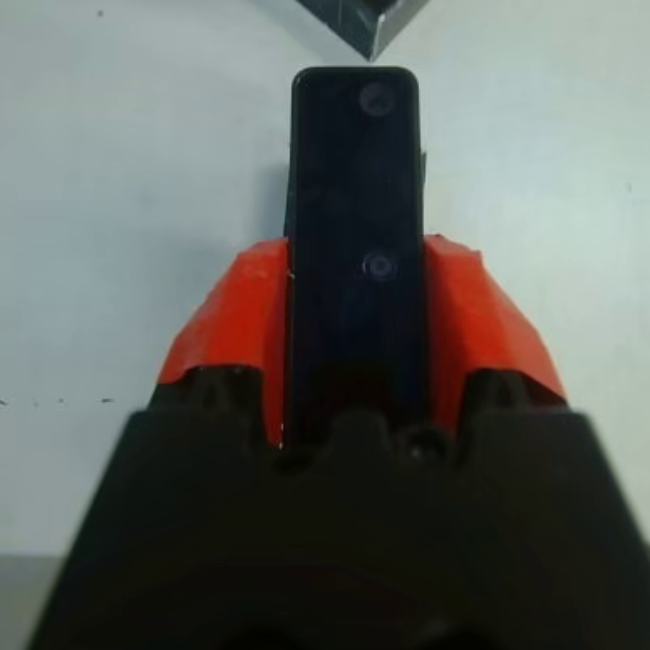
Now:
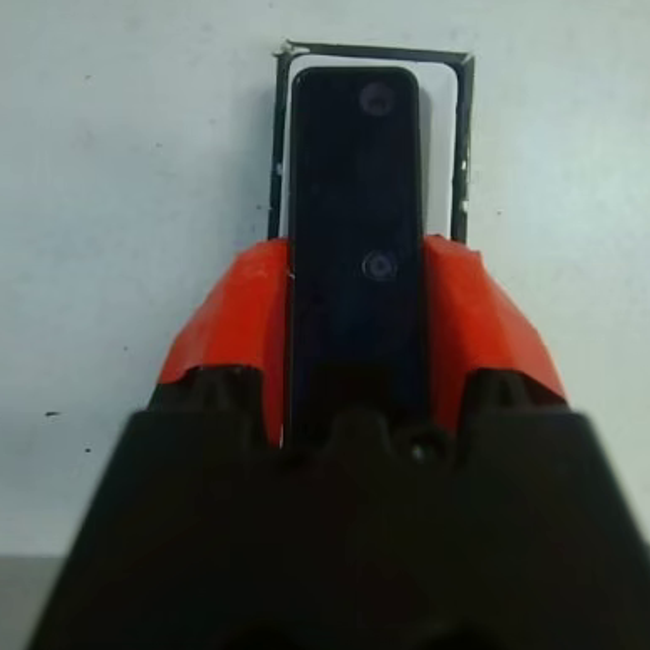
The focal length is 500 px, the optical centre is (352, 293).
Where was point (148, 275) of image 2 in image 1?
[185, 296]
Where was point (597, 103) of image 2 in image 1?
[518, 179]
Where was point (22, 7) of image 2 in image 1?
[101, 99]
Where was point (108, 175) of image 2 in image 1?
[159, 222]
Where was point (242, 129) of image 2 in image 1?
[259, 192]
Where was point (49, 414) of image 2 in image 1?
[104, 401]
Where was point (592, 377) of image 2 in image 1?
hidden
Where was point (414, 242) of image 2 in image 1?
on the gripper
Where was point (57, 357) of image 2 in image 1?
[113, 357]
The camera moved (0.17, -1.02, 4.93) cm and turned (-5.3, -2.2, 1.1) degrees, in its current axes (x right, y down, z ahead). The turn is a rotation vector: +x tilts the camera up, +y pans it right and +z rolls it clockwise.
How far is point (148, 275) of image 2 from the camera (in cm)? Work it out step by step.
Match in image 1: (185, 296)
Lens distortion: small
Corrected for the turn = (185, 296) rotated by (5.3, 2.2, -1.1) degrees = (205, 253)
Shift in x = 205 - 148 = 57 px
Pixels from centre = 205 - 352 = -147 px
Depth = (focal length · move right - pixels from centre · move ahead) / shift = (500 · 0.17 - (-147) · 4.93) / 57 = (85 - (-724.71)) / 57 = 809.71 / 57 = 14.2 cm
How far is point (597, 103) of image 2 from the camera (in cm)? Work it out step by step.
Match in image 1: (518, 179)
Lens distortion: small
Corrected for the turn = (518, 179) rotated by (5.3, 2.2, -1.1) degrees = (542, 124)
Shift in x = 542 - 597 = -55 px
Pixels from centre = 542 - 352 = 190 px
Depth = (focal length · move right - pixels from centre · move ahead) / shift = (500 · 0.17 - 190 · 4.93) / (-55) = (85 - 936.7) / (-55) = -851.7 / (-55) = 15.5 cm
